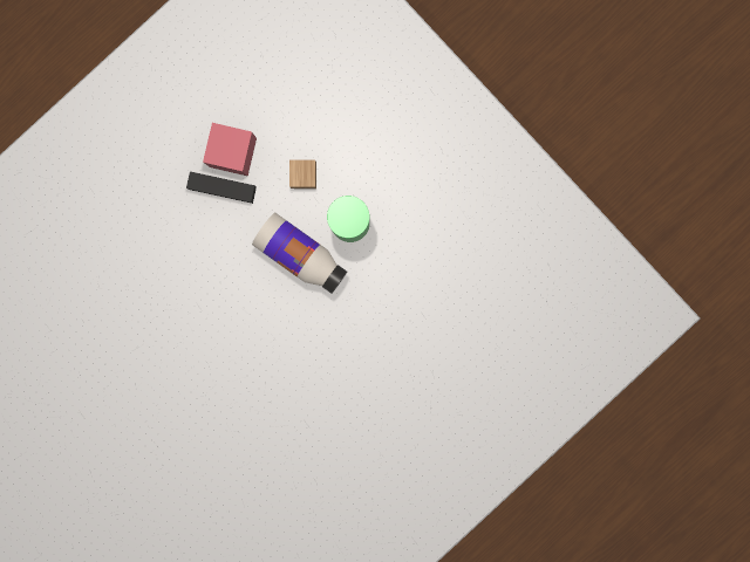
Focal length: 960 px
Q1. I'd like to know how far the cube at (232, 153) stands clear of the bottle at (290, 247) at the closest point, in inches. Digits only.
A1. 2.1

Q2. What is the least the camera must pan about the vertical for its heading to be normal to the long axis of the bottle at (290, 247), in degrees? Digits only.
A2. 35

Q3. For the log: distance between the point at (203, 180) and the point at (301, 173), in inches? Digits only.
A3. 4.3

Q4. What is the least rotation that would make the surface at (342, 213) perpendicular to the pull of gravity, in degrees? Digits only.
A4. 0

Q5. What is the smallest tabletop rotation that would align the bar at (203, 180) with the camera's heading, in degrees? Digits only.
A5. 78

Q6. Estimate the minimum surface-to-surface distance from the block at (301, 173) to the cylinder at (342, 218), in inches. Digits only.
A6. 1.2

